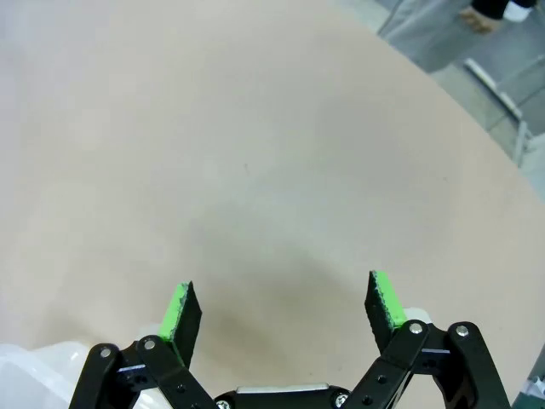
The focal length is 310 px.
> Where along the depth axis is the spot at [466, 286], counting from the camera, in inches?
Estimated at 10.5 inches.
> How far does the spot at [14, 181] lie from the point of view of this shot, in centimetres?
Its depth is about 21.9 centimetres.
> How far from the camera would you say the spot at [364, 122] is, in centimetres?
Maybe 26.9 centimetres.
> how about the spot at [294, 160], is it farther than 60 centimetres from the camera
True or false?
False.
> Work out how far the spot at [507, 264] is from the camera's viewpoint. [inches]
The depth is 11.0 inches.
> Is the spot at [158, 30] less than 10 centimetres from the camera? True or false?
False.
